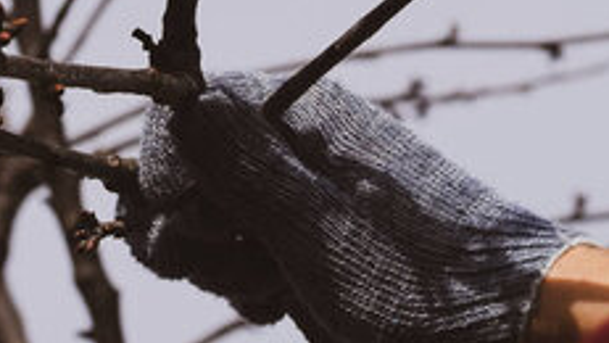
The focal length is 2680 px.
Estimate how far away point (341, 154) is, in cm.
71.7
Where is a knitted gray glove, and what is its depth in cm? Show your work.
Location: (338, 222)
Opposite edges: (143, 154), (533, 296)
Span in pixels = sqrt((533 - 143)**2 + (296 - 154)**2) = 415 px
Physical span ~ 11.0 cm
Depth = focal length * physical span / span in pixels = 2680 * 11.0 / 415 = 71.0 cm
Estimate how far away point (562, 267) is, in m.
0.71
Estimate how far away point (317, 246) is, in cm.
70.8
